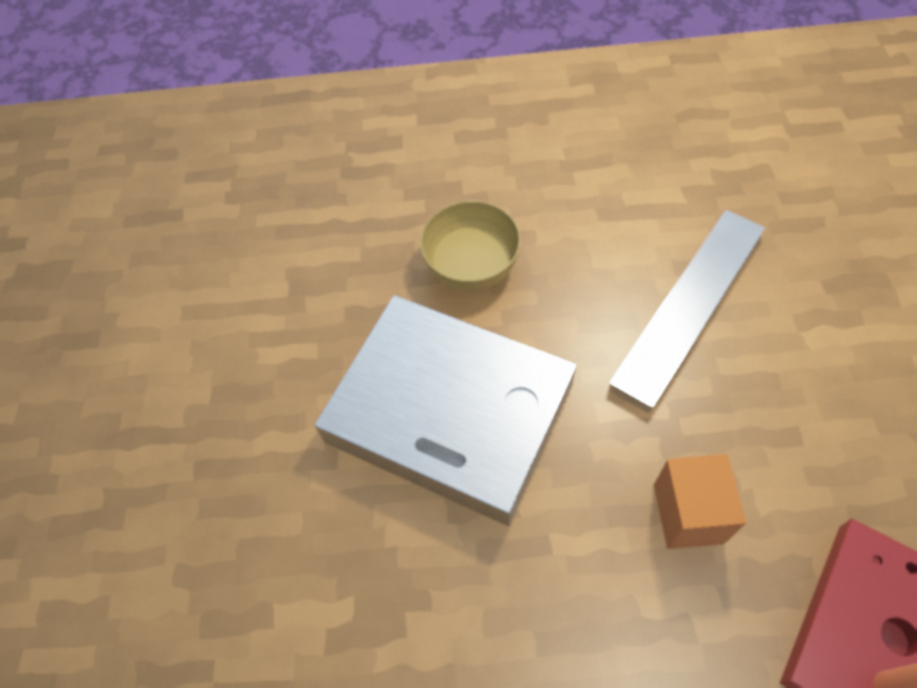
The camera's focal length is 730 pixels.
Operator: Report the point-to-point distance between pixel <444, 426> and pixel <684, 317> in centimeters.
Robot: 19
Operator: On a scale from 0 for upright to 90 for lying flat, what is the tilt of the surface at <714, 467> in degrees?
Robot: 90
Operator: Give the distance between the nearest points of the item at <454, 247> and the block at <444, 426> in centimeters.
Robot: 3
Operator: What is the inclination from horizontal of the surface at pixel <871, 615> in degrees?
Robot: 0
